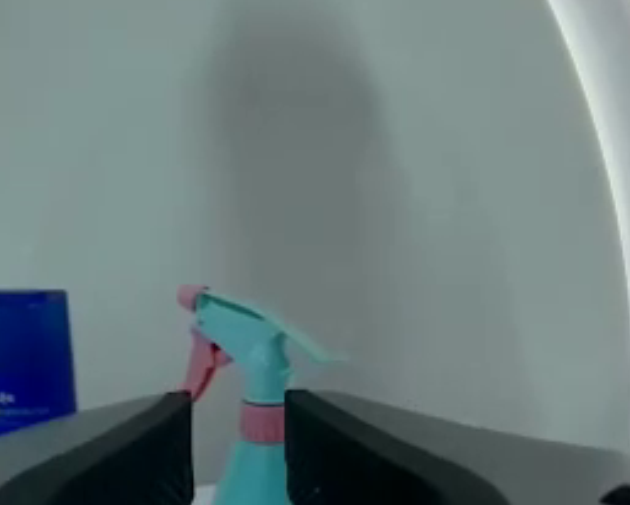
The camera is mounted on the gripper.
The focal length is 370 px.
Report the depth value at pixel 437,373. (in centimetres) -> 51.6
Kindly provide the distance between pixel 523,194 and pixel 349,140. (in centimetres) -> 37.2
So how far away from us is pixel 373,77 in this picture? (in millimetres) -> 533
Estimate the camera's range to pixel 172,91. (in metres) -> 0.398
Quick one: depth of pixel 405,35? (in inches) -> 22.8
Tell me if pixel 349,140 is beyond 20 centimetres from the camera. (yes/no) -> yes
